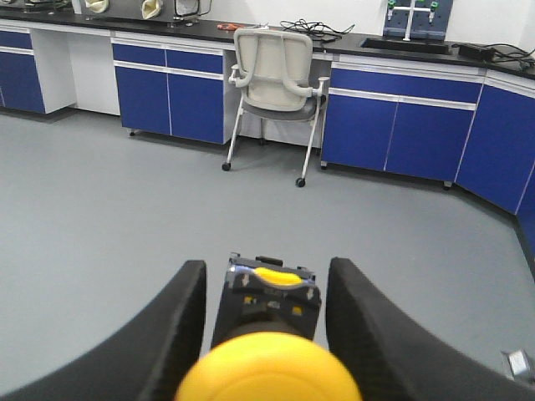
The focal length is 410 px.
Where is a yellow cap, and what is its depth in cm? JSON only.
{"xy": [257, 367], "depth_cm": 7.0}
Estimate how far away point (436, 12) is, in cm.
264.8
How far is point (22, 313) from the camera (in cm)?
145.8
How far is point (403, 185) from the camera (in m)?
2.527
